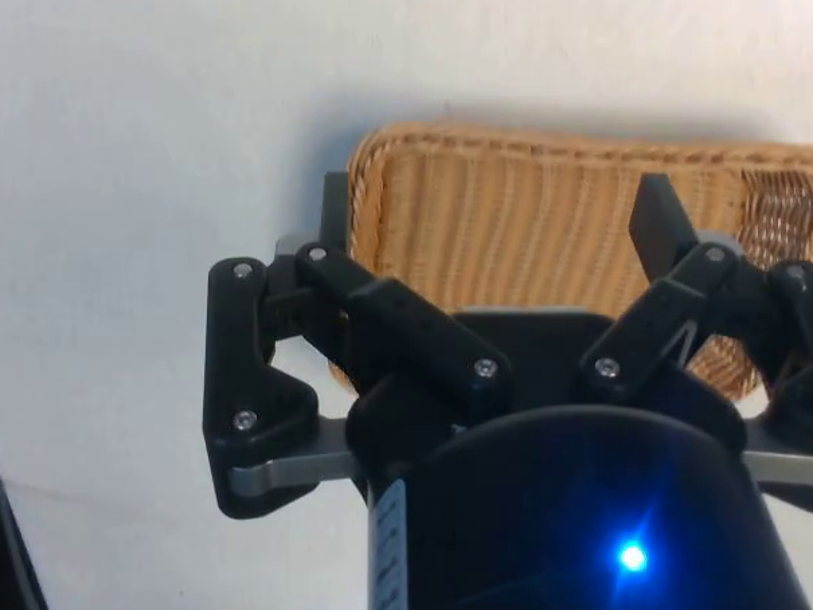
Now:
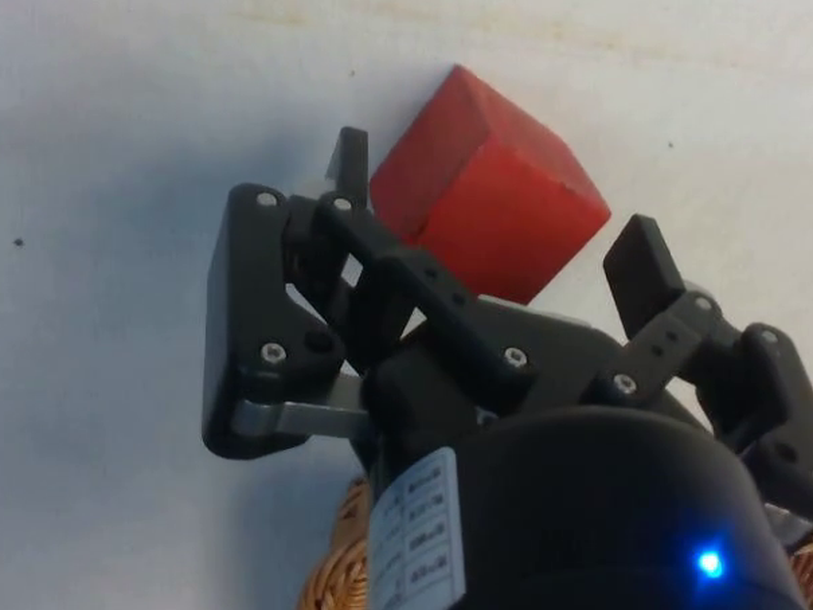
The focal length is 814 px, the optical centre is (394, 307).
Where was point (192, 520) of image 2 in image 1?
[264, 174]
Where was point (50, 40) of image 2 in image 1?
out of view
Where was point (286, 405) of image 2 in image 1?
moved
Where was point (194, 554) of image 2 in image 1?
[265, 209]
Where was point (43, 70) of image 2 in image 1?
out of view
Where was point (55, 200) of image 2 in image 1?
out of view
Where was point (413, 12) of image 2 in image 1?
out of view
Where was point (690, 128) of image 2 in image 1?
out of view
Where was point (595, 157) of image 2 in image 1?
out of view
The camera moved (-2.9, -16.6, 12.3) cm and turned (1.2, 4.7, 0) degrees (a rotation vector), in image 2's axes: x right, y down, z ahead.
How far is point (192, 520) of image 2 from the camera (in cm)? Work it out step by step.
Match in image 1: (264, 174)
Lens distortion: small
With the camera's turn undone = (264, 174) rotated by (-1.2, -4.7, 0) degrees = (195, 189)
Disparity in y = 189 − 520 = -331 px
Pixels from centre = 189 − 307 = -118 px
Depth = (focal length × move down − pixels from centre × move ahead) ÷ disparity = (814 × (-16.6) − (-118) × 12.3) ÷ (-331) = (-13512.4 − (-1451.4)) ÷ (-331) = -12061 ÷ (-331) = 36.4 cm
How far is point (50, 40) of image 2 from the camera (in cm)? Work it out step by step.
Match in image 1: out of view, so can't triangulate
Depth by eye ≈ 23.0 cm
